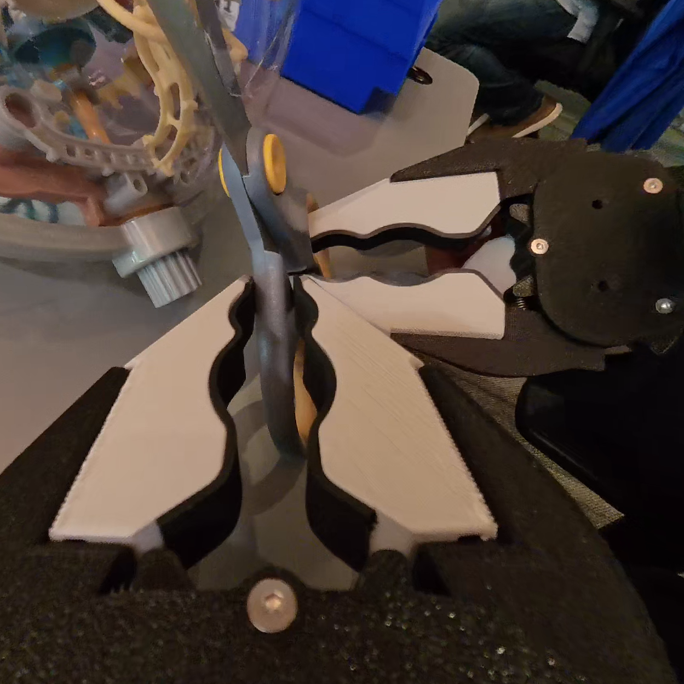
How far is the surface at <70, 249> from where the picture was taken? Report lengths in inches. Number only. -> 4.5
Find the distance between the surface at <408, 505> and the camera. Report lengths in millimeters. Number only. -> 71
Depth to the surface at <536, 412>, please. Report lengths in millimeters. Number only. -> 358
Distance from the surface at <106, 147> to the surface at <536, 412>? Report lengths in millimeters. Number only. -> 337
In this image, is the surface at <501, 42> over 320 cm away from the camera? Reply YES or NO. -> NO.
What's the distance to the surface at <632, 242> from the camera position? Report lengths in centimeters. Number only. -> 17.2
